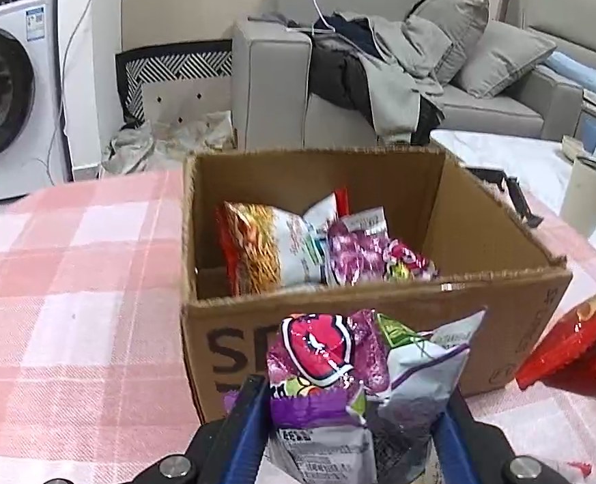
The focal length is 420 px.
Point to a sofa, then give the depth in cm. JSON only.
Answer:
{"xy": [490, 115], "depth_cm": 173.3}

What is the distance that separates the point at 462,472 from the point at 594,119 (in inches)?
68.10

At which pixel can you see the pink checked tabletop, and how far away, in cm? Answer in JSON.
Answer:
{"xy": [42, 287], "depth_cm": 40.5}

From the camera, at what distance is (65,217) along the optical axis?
1.735 ft

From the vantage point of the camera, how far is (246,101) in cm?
160.1

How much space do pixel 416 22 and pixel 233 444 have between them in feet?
7.017

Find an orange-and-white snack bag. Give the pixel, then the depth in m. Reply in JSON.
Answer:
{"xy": [274, 252], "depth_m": 0.352}

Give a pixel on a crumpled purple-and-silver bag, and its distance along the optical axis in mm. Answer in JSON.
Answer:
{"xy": [356, 396], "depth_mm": 100}

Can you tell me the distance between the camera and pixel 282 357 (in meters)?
0.115

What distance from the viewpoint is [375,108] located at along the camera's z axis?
5.163ft

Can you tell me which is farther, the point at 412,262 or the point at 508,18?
the point at 508,18

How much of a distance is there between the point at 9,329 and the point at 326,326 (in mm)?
387

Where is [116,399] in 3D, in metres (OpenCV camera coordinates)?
(-0.150, 0.122, 0.300)

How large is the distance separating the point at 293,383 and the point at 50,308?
375mm

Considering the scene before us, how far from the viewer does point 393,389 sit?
0.097m

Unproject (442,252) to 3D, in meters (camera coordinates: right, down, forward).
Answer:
(0.144, 0.010, 0.404)

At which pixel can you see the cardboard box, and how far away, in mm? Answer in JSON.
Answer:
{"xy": [363, 287], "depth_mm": 221}

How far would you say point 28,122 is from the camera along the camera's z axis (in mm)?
1597

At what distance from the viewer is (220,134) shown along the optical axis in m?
2.189

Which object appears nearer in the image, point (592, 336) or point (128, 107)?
point (592, 336)

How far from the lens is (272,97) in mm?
1586

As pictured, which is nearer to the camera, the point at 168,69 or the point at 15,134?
the point at 15,134
